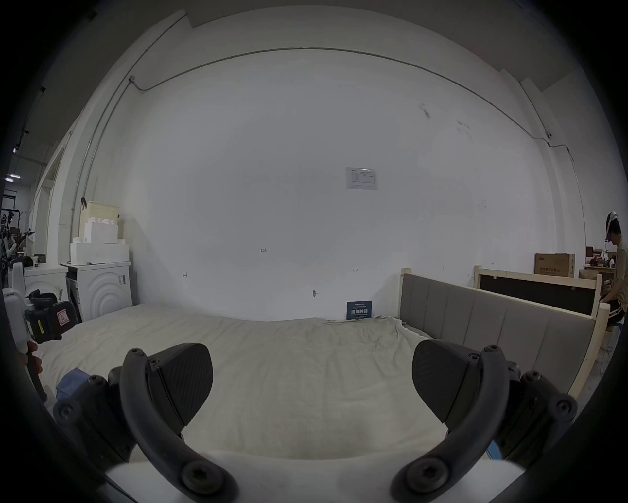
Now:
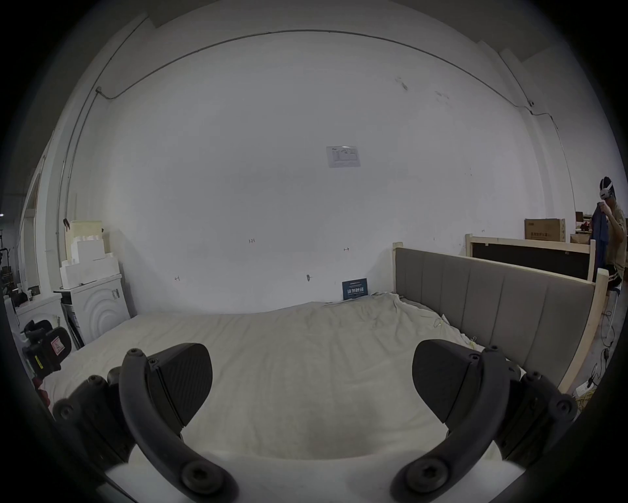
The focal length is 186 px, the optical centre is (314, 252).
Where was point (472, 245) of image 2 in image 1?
[480, 277]
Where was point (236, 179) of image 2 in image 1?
[255, 189]
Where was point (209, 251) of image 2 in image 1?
[220, 255]
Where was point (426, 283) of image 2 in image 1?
[429, 310]
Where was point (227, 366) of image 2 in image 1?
[222, 367]
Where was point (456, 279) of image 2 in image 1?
[459, 309]
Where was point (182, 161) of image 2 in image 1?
[205, 163]
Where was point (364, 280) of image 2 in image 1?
[369, 302]
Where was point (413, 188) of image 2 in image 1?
[427, 216]
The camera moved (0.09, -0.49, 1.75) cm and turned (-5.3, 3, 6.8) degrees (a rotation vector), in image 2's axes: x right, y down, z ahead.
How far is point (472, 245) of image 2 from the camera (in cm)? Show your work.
Same point in image 1: (480, 277)
Lens distortion: too large to triangulate
Depth by eye ≈ 126.8 cm
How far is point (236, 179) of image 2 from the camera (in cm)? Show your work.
Same point in image 1: (255, 189)
Lens distortion: too large to triangulate
Depth by eye ≈ 111.6 cm
